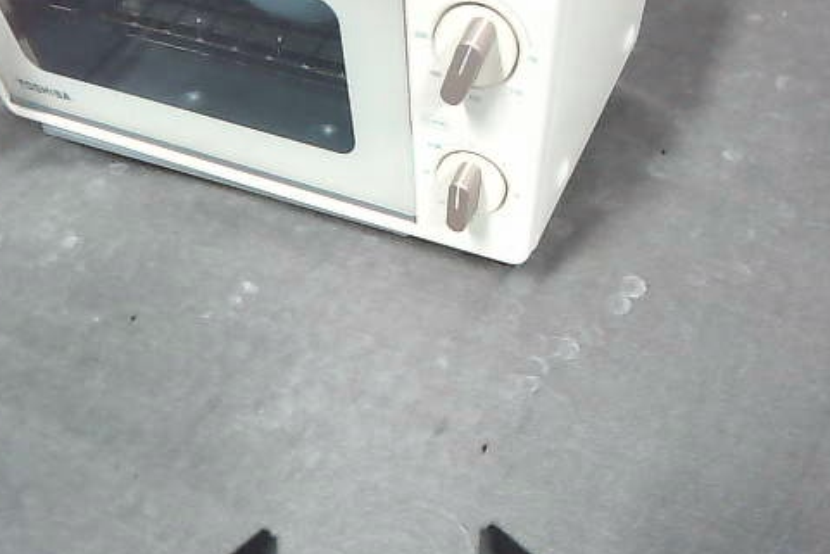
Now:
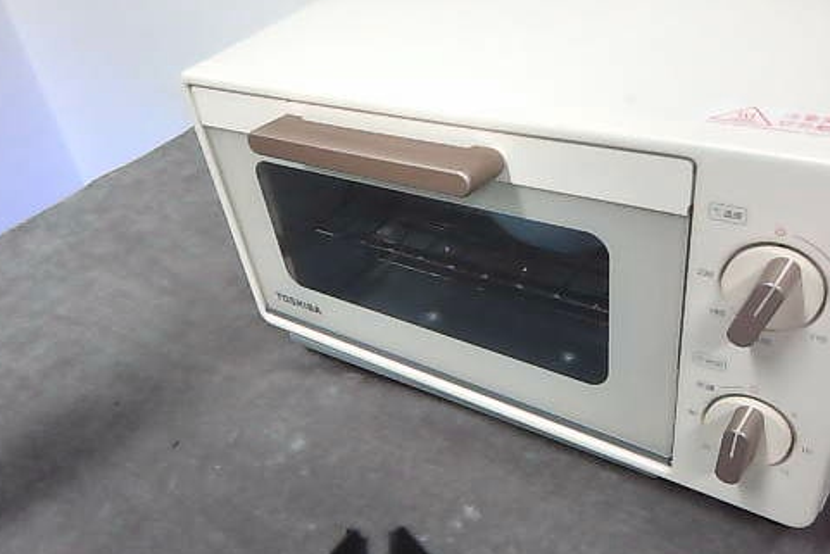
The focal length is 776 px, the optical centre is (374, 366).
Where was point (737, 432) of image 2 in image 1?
[459, 185]
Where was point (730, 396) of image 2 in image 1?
[454, 153]
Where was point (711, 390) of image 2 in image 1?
[439, 149]
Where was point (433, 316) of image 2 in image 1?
[194, 96]
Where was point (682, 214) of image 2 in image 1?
out of view
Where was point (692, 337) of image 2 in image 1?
[419, 99]
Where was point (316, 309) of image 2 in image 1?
[66, 96]
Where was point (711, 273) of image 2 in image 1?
[426, 35]
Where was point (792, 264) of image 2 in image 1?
[488, 23]
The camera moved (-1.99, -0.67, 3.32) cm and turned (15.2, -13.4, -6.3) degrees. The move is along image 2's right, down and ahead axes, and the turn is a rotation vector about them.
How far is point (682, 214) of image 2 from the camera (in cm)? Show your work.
Match in image 1: out of view, so can't triangulate
Depth by eye ~ 29.3 cm
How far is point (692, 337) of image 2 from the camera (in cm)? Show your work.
Match in image 1: (419, 99)
Lens distortion: small
Without the rotation = (419, 99) rotated by (-15.2, 13.4, 6.3) degrees = (618, 325)
Shift in x = 618 - 692 = -74 px
Pixels from centre = 618 - 374 = 244 px
Depth = (focal length * move right - pixels from centre * move ahead) / shift = (776 * (-1.99) - 244 * 3.32) / (-74) = (-1544.24 - 810.08) / (-74) = -2354.32 / (-74) = 31.8 cm
